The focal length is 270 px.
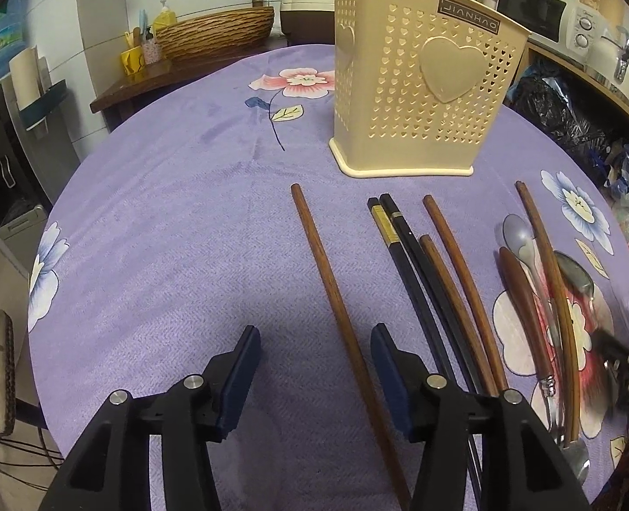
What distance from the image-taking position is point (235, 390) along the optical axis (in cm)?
7.8

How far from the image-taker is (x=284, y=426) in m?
0.10

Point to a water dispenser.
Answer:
[4, 161]

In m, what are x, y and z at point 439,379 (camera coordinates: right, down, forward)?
(0.039, 0.038, 0.071)

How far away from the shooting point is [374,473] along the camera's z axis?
0.09 meters

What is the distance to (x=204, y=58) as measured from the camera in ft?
1.84

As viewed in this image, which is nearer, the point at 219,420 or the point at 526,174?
the point at 219,420

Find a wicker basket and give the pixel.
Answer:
(214, 31)

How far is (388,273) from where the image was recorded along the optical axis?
0.15 m

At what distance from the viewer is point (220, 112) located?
275mm

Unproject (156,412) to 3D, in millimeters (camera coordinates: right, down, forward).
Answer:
(-48, 48, 62)

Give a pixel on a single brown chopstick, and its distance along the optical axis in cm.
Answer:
(337,310), 13.3 cm

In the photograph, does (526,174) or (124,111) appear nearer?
(526,174)

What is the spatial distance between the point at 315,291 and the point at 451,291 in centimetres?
7.7

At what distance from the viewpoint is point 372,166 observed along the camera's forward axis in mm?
197

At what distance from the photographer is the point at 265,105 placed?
0.929 ft

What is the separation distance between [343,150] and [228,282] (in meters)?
0.13

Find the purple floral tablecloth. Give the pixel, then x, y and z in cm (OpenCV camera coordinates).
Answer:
(175, 213), at (-9.9, -3.0, 17.3)

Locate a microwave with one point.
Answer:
(530, 12)

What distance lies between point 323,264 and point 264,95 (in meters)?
0.28

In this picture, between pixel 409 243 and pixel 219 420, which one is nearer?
pixel 219 420

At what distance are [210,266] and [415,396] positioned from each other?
0.412 feet

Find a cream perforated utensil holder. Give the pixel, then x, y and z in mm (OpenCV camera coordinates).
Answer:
(421, 82), at (69, -113, 139)
